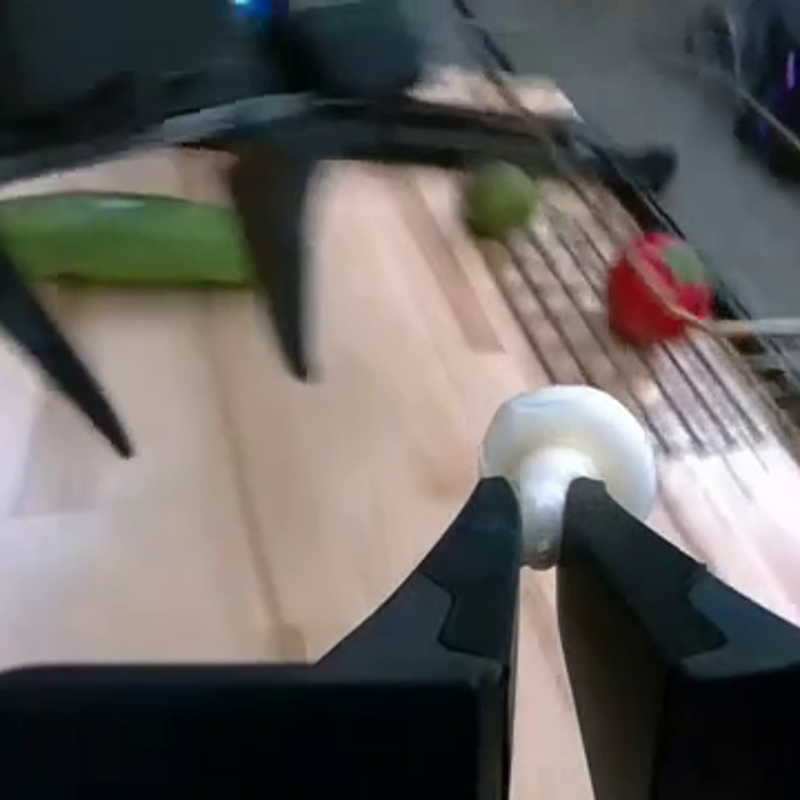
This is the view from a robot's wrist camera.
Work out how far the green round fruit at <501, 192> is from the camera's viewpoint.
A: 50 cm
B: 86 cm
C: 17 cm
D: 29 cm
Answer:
A
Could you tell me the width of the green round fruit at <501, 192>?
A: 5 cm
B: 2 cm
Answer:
A
